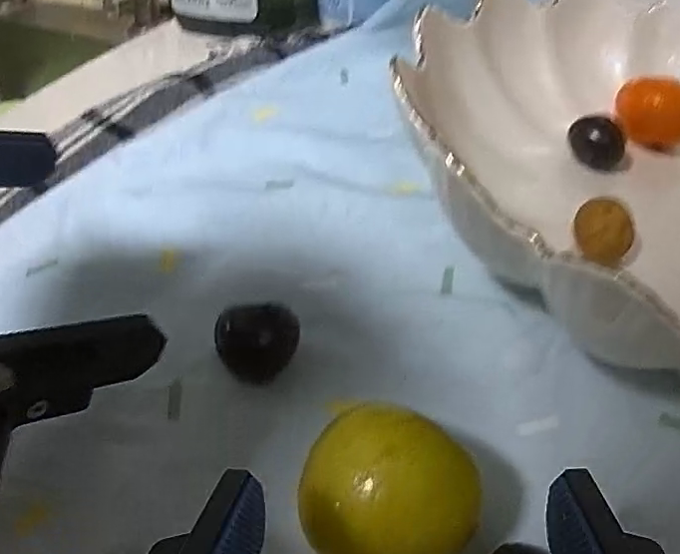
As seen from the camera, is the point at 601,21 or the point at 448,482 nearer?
the point at 448,482

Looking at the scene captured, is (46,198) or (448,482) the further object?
(46,198)

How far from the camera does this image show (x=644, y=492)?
167mm

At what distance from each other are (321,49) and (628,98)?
0.612ft

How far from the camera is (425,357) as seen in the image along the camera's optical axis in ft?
0.69

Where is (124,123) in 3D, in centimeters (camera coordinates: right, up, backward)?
(-12.1, 8.6, -32.2)

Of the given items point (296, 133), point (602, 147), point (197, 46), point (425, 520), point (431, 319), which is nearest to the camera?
point (425, 520)

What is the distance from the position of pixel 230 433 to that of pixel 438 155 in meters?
0.11

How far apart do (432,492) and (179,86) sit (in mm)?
284

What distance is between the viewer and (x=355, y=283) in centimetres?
23.4

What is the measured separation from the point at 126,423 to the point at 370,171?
0.16 meters

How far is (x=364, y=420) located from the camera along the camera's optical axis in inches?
5.82

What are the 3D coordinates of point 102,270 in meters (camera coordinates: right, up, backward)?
(-0.099, 0.004, -0.242)

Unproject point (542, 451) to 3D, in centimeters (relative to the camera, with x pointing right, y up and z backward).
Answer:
(6.3, -5.5, -18.1)

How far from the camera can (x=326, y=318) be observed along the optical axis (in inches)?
8.74

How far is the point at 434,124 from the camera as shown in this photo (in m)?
0.23

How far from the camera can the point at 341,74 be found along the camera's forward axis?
0.36 m

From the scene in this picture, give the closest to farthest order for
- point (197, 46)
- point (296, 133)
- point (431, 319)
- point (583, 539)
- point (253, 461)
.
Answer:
point (583, 539), point (253, 461), point (431, 319), point (296, 133), point (197, 46)

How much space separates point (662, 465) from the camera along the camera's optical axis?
0.570 ft

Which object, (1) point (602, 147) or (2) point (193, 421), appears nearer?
(2) point (193, 421)

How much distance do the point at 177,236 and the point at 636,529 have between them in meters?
0.21

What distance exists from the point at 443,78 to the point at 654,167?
0.12 m

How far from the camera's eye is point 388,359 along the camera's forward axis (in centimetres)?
21.0
